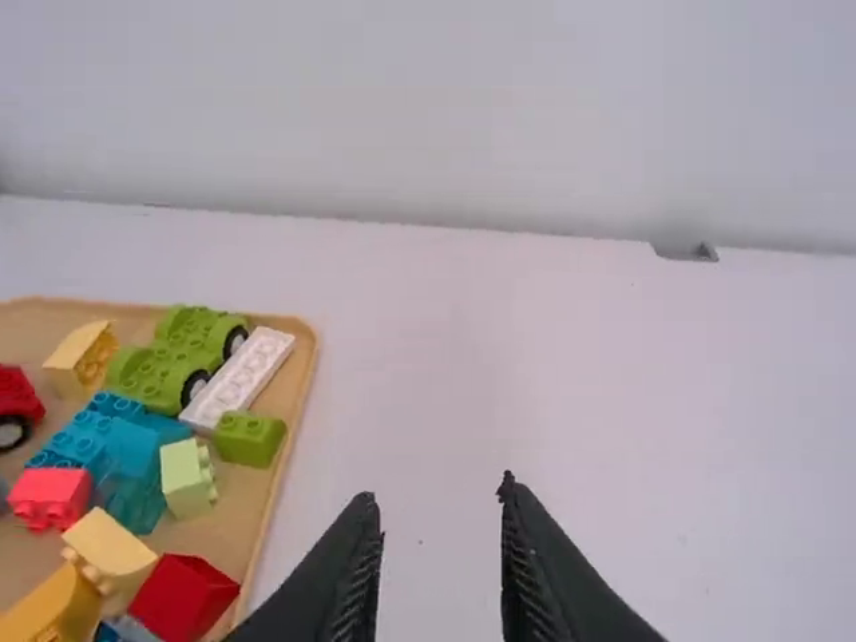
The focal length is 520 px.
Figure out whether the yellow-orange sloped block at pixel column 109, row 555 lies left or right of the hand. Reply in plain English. Relative to the end effector, the yellow-orange sloped block at pixel column 109, row 555 falls on the left.
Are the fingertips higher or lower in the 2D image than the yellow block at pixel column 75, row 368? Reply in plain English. The fingertips are lower in the 2D image.
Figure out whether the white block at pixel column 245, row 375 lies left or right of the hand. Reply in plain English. Relative to the end effector, the white block at pixel column 245, row 375 falls on the left.
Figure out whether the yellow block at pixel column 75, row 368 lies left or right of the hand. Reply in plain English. Relative to the end effector, the yellow block at pixel column 75, row 368 falls on the left.
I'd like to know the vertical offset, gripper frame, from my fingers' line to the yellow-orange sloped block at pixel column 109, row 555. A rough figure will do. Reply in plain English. Relative to where the jaws point in the wrist view, the yellow-orange sloped block at pixel column 109, row 555 is 135 mm down.
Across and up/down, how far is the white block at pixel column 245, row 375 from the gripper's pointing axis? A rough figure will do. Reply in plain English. The in-plane displacement from the gripper axis to the white block at pixel column 245, row 375 amounts to 136 mm left and 118 mm down.
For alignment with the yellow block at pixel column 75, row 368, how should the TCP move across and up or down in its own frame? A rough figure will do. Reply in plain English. Aligning the claw with the yellow block at pixel column 75, row 368 in the gripper's own frame takes 240 mm left and 102 mm down.
